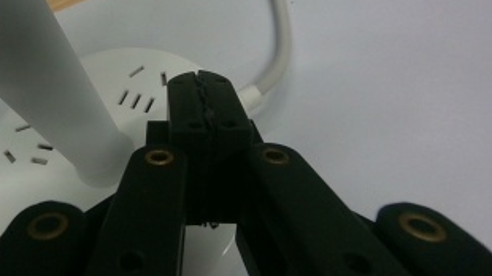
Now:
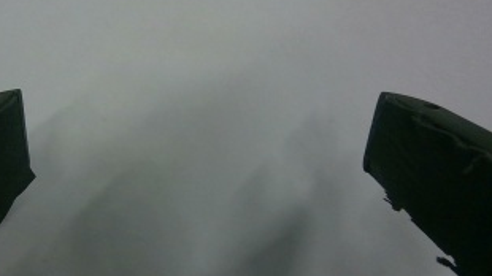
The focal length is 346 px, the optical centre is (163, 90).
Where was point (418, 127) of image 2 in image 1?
on the gripper
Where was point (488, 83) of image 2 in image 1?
out of view
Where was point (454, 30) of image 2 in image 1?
out of view
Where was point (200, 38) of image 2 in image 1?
out of view
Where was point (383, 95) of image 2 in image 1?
on the gripper
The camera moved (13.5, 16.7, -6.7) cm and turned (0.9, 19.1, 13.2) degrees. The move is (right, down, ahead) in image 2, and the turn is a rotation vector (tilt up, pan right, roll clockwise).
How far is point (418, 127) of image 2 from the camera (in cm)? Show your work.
Match in image 1: it moves with the camera, so can't triangulate
Depth by eye ≈ 7.3 cm
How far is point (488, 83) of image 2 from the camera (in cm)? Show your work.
Match in image 1: out of view, so can't triangulate
Depth by eye ≈ 14.3 cm
